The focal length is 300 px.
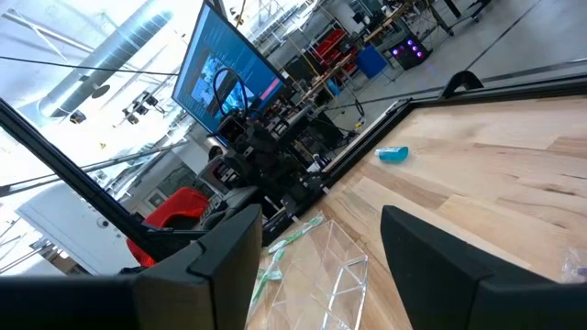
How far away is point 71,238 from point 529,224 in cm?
480.5

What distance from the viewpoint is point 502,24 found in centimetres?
347.1

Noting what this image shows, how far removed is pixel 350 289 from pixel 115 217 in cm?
59.3

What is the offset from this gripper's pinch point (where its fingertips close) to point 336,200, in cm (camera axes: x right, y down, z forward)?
(8.6, 5.9, 56.7)

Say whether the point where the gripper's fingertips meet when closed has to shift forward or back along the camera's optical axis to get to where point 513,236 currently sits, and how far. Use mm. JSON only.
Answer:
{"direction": "forward", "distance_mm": 178}

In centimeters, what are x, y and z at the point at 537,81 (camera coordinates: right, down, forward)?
(35.3, -12.3, 42.7)

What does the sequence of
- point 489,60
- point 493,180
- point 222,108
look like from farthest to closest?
point 489,60 > point 222,108 > point 493,180

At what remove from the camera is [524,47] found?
2620mm

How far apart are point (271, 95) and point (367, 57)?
15.380 ft

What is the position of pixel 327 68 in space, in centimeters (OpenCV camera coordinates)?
(59.7, -171.2, 520.3)

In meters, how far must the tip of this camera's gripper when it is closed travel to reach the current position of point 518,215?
0.292

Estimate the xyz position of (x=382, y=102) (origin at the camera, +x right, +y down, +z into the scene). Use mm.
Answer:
(1376, -997, 4634)

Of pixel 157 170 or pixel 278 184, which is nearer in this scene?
pixel 278 184

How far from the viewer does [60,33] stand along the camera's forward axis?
320.6cm

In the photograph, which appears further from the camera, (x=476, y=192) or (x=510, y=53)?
(x=510, y=53)

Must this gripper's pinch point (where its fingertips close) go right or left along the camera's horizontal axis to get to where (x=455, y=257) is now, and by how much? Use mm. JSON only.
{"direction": "right", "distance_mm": 26}

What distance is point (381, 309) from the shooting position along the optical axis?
13.26 inches

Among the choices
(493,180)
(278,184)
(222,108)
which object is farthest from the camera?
(222,108)

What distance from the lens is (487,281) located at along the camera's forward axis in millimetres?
57

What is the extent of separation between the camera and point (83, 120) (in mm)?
4229

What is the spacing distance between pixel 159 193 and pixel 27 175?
1727 millimetres

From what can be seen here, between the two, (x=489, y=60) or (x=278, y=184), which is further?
(x=489, y=60)

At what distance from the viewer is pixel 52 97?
3454mm

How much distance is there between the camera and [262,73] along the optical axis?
115.7 centimetres

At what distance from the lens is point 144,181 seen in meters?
4.825

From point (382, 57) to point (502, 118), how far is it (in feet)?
17.889

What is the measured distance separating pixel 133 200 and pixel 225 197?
3.971m
